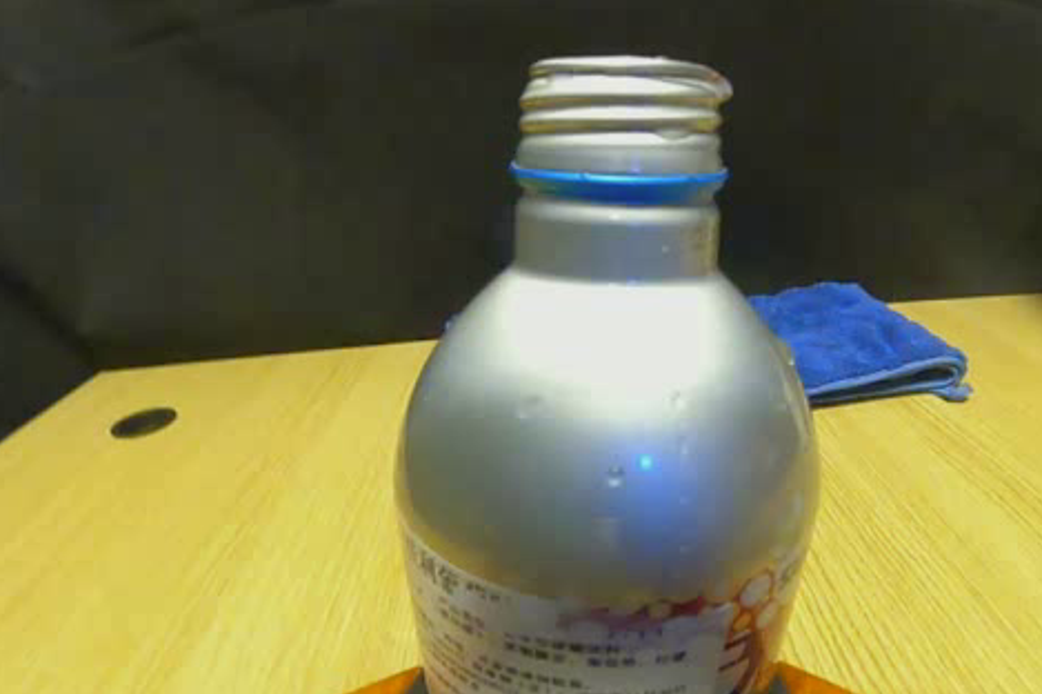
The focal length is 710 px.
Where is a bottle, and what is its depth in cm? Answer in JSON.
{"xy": [605, 468], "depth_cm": 7.6}
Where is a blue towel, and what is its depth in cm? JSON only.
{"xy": [872, 357], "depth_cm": 39.9}
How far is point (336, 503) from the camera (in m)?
0.315
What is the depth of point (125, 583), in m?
0.253
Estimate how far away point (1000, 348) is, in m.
0.443
